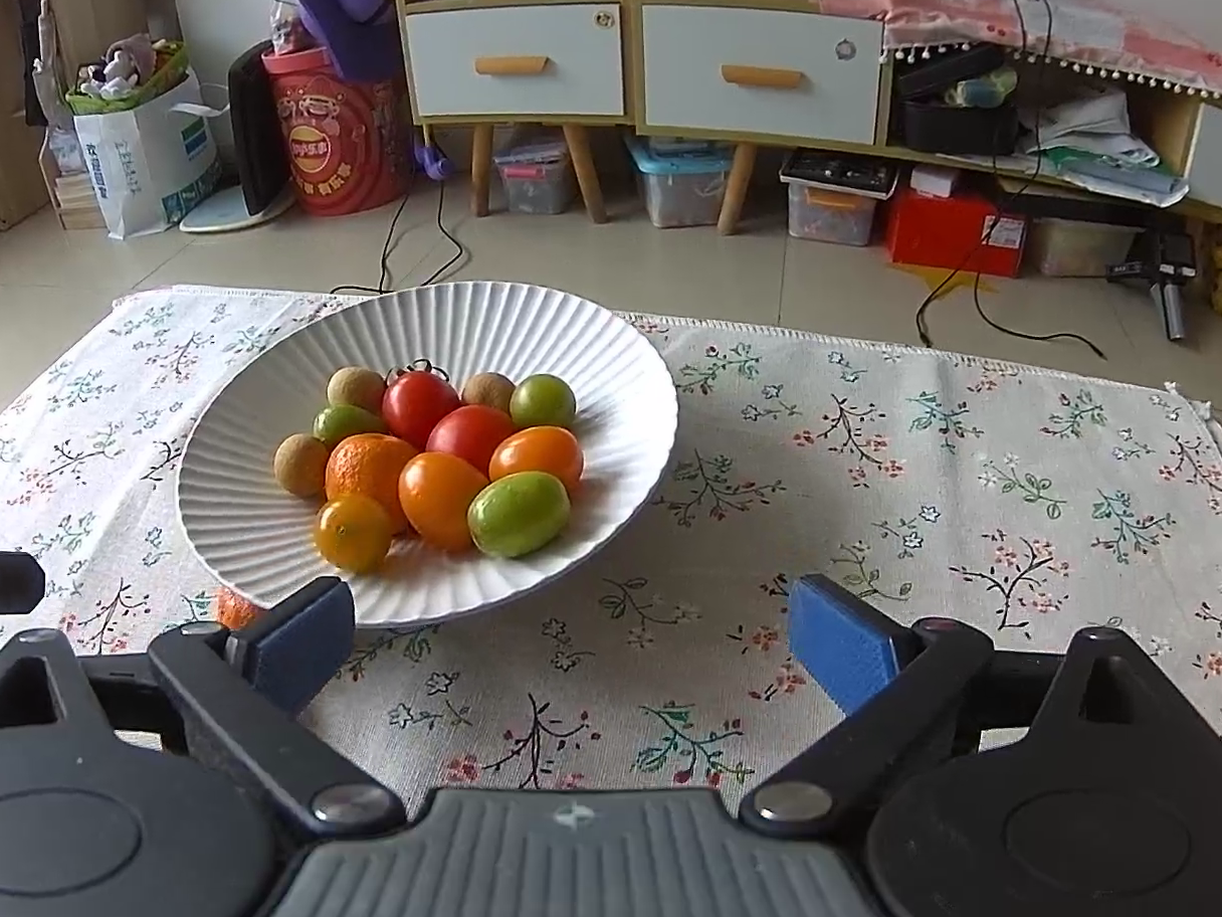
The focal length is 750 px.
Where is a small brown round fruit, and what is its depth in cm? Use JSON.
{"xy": [300, 460], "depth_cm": 29.0}
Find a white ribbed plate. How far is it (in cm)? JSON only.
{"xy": [244, 524], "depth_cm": 27.4}
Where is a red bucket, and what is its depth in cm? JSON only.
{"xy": [345, 133], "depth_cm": 130.4}
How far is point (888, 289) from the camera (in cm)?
106.7
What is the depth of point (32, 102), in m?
1.358
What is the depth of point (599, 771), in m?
0.221
